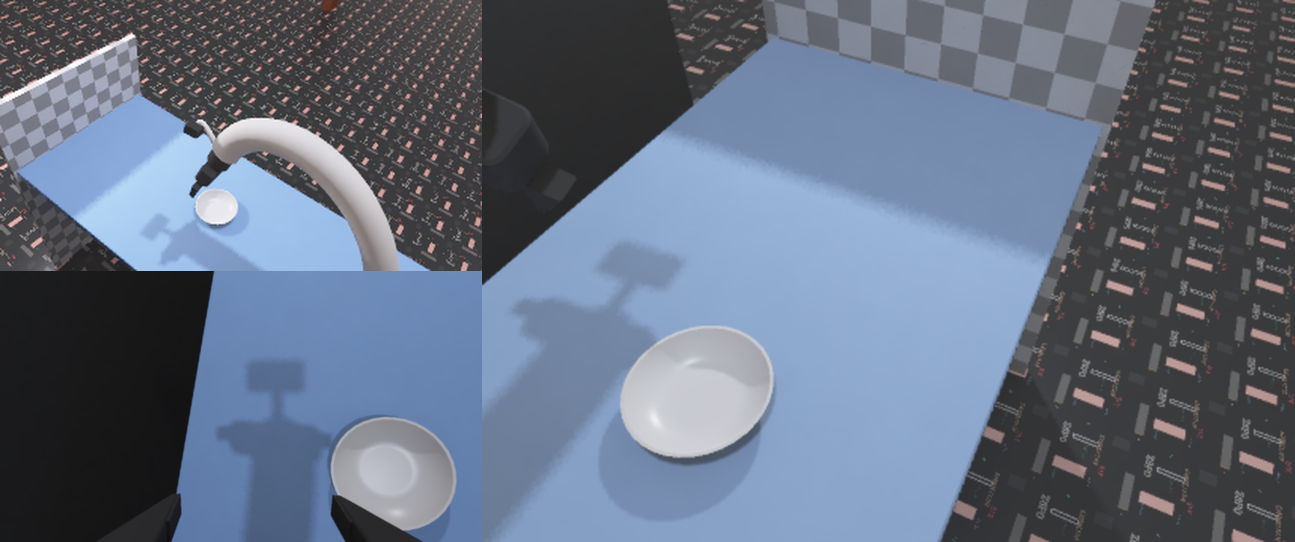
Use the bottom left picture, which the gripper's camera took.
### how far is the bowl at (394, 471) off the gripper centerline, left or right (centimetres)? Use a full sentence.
The lateral shift required before the jaws line up with the bowl at (394, 471) is 18.3 cm to the right.

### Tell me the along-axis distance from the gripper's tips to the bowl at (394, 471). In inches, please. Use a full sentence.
The bowl at (394, 471) lies ahead of the gripper tips, along the gripper axis, by 6.7 in.

